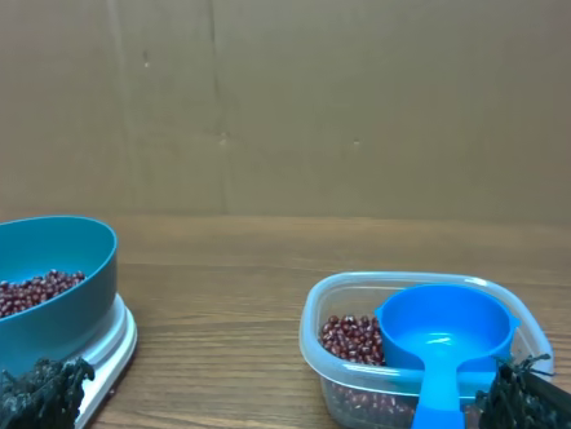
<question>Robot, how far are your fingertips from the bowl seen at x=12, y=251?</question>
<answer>38.5 centimetres</answer>
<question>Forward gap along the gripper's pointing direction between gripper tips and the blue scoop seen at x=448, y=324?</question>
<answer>19.4 centimetres</answer>
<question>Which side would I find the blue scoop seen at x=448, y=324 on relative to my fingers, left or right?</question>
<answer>Right</answer>
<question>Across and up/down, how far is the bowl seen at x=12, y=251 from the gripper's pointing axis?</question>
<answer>Left: 25.6 centimetres; down: 10.5 centimetres</answer>
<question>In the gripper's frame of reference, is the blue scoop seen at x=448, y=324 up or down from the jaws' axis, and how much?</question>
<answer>Down: 13.0 centimetres</answer>
